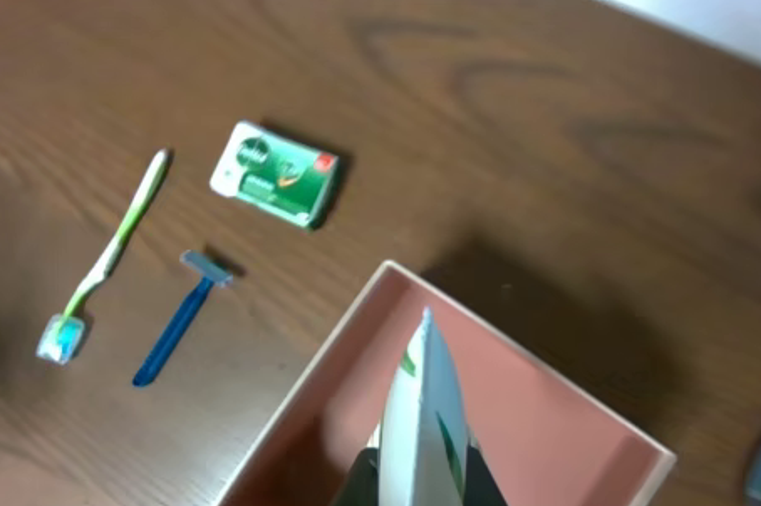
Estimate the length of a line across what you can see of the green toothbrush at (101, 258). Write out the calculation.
True size: about 18.3 cm
Edge pixels: (50, 359), (155, 155)
Size in the image = sqrt((155 - 50)^2 + (359 - 155)^2) = 229 px
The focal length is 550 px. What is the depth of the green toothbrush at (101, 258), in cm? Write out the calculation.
Distance = focal length * true size / size in the image = 550 * 18.3 / 229 = 44.0 cm
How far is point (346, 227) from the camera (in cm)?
42.1
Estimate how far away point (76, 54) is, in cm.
47.4
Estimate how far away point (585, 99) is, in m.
0.409
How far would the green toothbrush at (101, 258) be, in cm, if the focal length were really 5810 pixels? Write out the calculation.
Distance = focal length * true size / size in the image = 5810 * 18.3 / 229 = 464.3 cm
